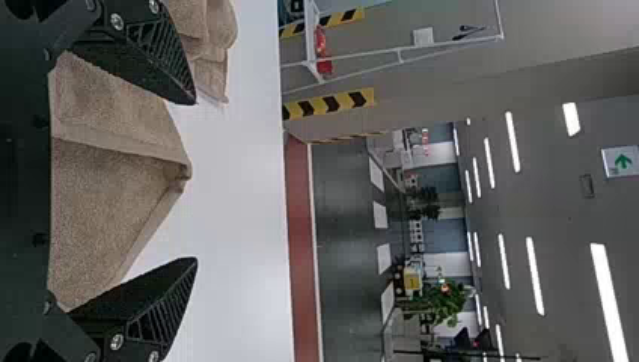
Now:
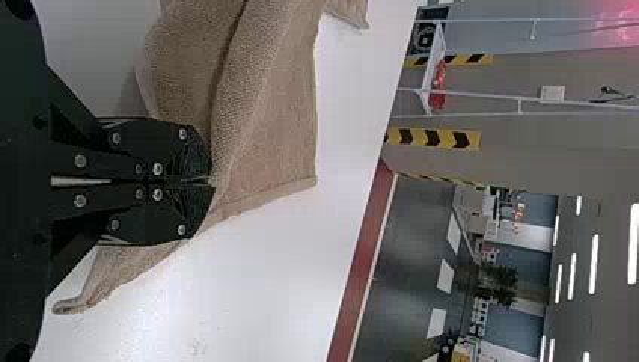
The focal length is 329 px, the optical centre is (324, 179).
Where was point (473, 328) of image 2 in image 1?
[415, 247]
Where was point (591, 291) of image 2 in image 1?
[492, 186]
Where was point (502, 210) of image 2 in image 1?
[410, 138]
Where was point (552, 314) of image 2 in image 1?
[470, 212]
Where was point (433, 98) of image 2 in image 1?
[321, 66]
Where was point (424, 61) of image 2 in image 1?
[301, 28]
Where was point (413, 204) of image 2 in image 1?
[333, 163]
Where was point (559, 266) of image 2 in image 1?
[466, 171]
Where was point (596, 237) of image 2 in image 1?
[486, 139]
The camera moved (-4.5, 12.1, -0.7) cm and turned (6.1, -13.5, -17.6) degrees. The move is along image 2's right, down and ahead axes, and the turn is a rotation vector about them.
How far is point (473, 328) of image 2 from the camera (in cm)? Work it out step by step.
Match in image 1: (415, 247)
Lens distortion: small
With the camera's turn undone = (415, 247) rotated by (-6.1, 13.5, 17.6) degrees = (475, 333)
Parallax in y = 333 - 328 = 5 px, too small to triangulate
Depth by eye ≈ 1204.4 cm
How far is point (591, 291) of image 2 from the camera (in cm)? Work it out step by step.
Match in image 1: (492, 186)
Lens distortion: small
With the camera's turn undone = (492, 186) rotated by (-6.1, 13.5, 17.6) degrees = (590, 299)
Parallax in y = 299 - 291 = 8 px, too small to triangulate
Depth by eye ≈ 694.5 cm
